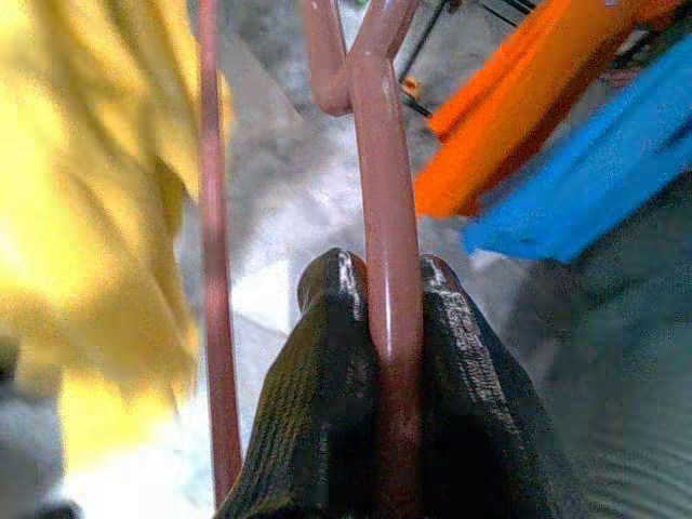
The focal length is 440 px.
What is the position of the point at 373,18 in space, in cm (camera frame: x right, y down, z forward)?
(0.5, -4.6, 8.3)

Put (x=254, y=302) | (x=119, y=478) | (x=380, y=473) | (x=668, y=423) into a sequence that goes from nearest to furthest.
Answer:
(x=380, y=473), (x=668, y=423), (x=119, y=478), (x=254, y=302)

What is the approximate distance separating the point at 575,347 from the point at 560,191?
409 mm

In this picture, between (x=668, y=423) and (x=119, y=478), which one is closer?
(x=668, y=423)

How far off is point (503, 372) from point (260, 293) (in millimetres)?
836

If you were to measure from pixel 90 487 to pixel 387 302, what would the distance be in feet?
2.674

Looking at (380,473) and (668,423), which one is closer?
(380,473)

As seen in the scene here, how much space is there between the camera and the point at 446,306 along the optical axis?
0.234ft

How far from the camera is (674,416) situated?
563mm

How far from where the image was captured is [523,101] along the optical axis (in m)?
0.600

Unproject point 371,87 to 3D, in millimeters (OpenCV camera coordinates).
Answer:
(4, -31, 80)

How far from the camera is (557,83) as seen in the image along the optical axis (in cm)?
59.7

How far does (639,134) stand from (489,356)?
62.5 cm

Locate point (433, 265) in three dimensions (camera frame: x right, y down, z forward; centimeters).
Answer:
(1.6, 0.2, 8.3)

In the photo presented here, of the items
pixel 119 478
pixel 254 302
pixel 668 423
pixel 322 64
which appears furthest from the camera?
pixel 254 302

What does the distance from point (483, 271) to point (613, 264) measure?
279 mm

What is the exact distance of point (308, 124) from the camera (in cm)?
107.0

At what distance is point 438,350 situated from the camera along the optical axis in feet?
0.212

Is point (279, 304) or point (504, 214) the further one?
point (279, 304)

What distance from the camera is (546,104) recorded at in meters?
0.624

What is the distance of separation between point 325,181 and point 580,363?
0.652m

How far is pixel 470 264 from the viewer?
103.4 cm

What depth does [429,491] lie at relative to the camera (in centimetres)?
6.0
